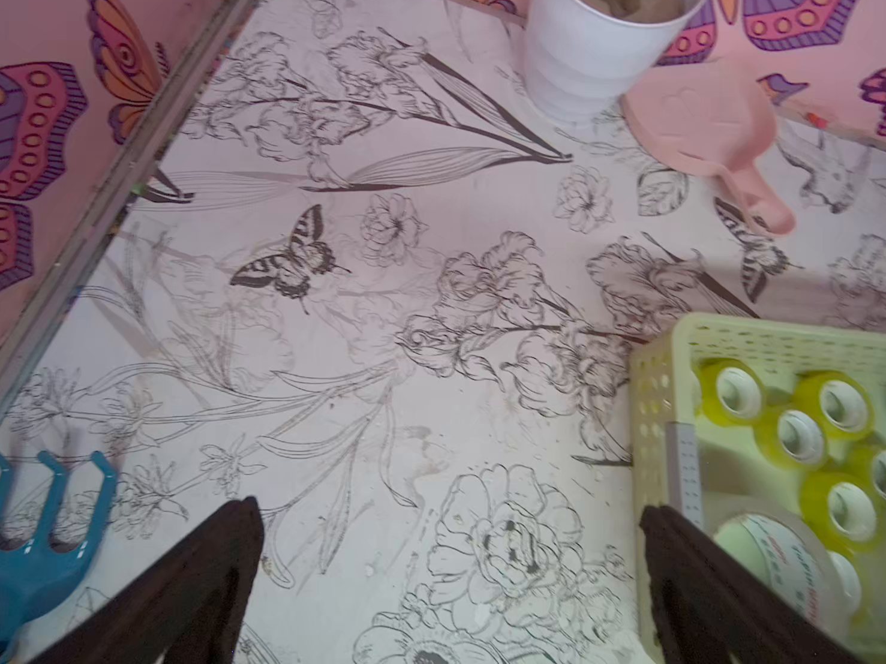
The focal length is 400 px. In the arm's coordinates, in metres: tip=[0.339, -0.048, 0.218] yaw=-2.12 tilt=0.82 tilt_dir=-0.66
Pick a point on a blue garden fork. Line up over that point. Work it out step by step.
Blue garden fork: pixel (34, 546)
Where the gripper would land: (417, 476)
Error right in the image ~ -0.237 m
Error up in the image ~ -0.037 m
Image right, in the arm's axes = (cos(yaw), sin(yaw)) = (cos(-2.12), sin(-2.12)) = (-0.522, -0.853)
Image up, in the arm's axes = (-sin(yaw), cos(yaw)) = (0.853, -0.522)
Move = error right * image right + error up * image up = -0.237 * (-0.522, -0.853) + (-0.037) * (0.853, -0.522) = (0.092, 0.221) m
New position = tip + move = (0.339, -0.048) + (0.092, 0.221) = (0.431, 0.173) m
Distance to move = sqrt(0.092**2 + 0.221**2) = 0.239 m
Already lined up (within 0.02 m)? 0.239 >= 0.02, so no
